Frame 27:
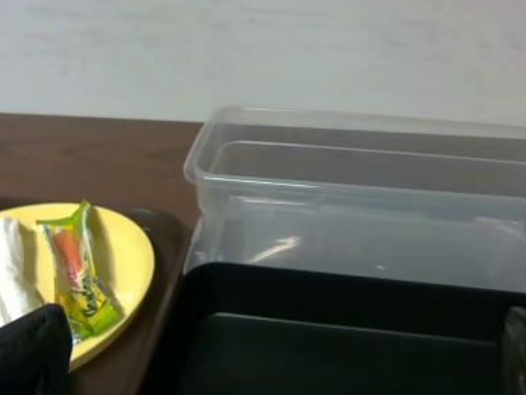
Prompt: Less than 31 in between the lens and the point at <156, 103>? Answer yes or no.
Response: yes

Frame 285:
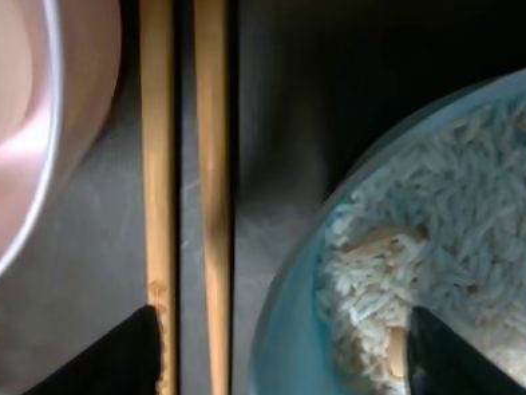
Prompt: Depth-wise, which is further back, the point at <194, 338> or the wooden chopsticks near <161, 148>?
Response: the point at <194, 338>

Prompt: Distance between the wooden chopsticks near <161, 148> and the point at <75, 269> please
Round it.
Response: roughly 2 in

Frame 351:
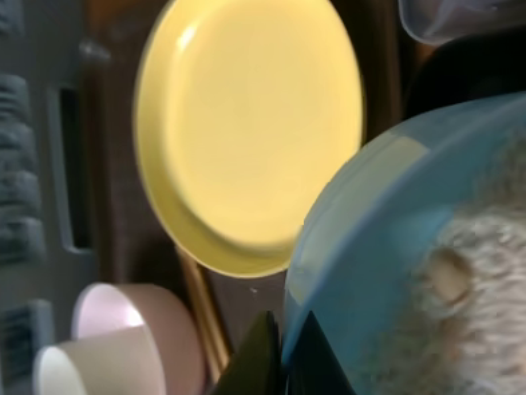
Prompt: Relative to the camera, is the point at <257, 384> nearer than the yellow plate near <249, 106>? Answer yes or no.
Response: yes

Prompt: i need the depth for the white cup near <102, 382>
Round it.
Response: roughly 11 in

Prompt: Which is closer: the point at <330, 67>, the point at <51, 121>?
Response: the point at <330, 67>

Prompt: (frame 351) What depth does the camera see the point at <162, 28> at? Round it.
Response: roughly 12 in

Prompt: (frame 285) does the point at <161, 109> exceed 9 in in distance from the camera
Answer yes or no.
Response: no

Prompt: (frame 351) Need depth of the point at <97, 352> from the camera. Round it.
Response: roughly 11 in

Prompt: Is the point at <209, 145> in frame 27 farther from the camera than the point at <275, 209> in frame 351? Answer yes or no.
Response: yes

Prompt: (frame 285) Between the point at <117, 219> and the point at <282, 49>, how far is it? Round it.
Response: roughly 3 in

